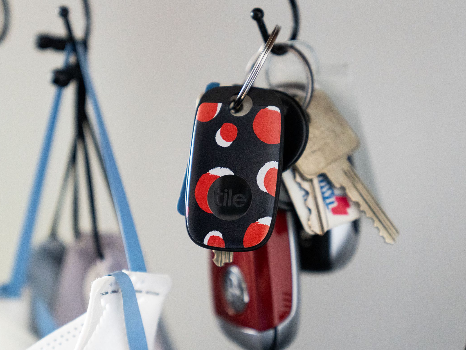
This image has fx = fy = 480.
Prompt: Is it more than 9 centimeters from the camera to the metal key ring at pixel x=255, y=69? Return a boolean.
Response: true

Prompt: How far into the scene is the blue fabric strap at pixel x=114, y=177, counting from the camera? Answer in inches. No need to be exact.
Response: 8 inches

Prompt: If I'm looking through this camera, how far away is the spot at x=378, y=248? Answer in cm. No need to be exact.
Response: 22 centimeters

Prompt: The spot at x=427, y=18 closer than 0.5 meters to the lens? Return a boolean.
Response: true

